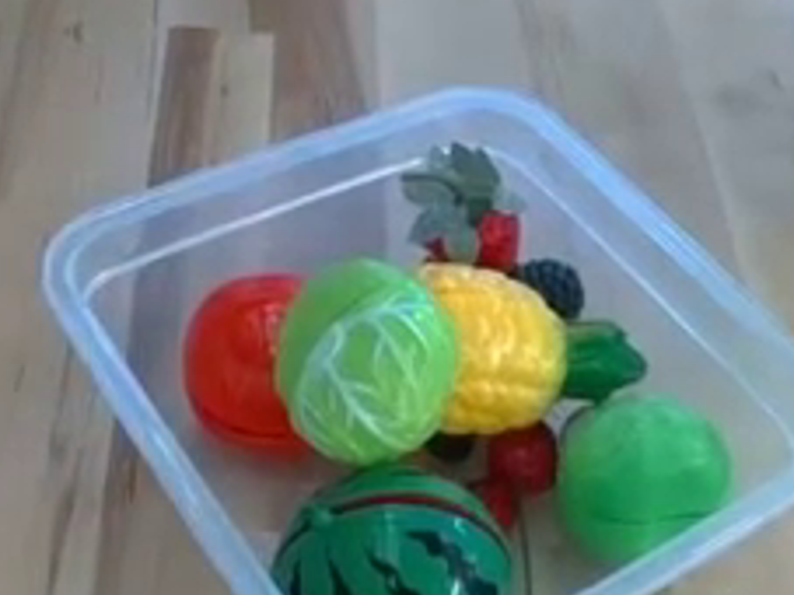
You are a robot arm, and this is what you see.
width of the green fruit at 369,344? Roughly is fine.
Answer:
roughly 0.05 metres
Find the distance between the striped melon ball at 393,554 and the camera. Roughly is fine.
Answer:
roughly 0.27 metres
